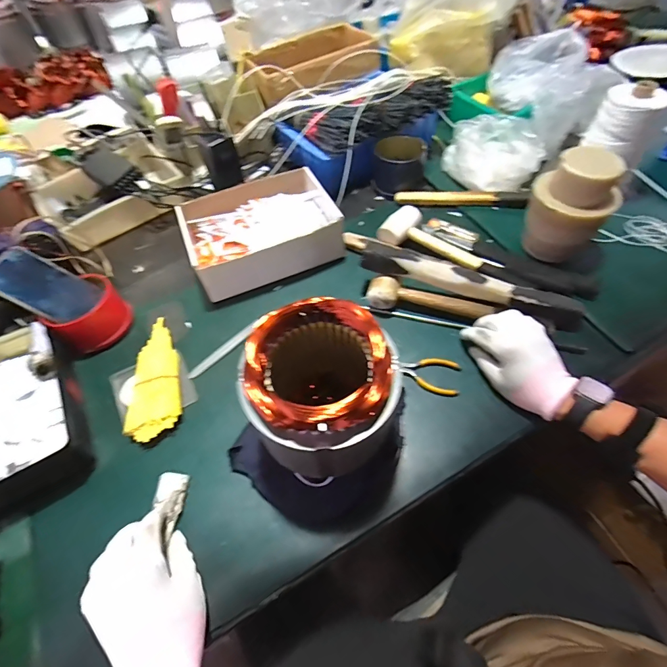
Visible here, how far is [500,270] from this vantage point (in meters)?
0.610

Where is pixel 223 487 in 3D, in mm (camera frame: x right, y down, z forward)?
(-131, 184, 456)

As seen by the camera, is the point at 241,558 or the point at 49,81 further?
the point at 49,81

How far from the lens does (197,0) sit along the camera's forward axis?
107.4cm

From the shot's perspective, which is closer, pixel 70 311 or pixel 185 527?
pixel 185 527

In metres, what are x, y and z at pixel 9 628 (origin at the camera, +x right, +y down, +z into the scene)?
(-0.329, 0.299, 0.386)

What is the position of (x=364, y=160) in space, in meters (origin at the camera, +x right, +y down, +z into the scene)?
(0.062, -0.340, 0.750)

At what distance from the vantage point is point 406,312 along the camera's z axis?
58.7cm

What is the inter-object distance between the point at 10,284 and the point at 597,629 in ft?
2.836

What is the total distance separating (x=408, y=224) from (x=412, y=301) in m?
0.165

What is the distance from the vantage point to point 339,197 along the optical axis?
742mm

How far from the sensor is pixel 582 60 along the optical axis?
30.39 inches

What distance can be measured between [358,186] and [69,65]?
980mm

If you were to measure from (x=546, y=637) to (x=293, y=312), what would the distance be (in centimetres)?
41.8

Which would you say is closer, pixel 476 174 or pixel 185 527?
pixel 185 527

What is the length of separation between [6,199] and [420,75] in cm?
85.1

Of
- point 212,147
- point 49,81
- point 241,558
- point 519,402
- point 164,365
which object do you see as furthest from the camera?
point 49,81

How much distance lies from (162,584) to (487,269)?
0.587 metres

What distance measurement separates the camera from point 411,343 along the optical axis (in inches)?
22.75

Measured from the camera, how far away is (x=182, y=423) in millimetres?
503

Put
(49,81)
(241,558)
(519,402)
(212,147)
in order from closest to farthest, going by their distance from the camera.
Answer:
(241,558) → (519,402) → (212,147) → (49,81)

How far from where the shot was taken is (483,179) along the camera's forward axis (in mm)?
712

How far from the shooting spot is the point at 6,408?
490 millimetres
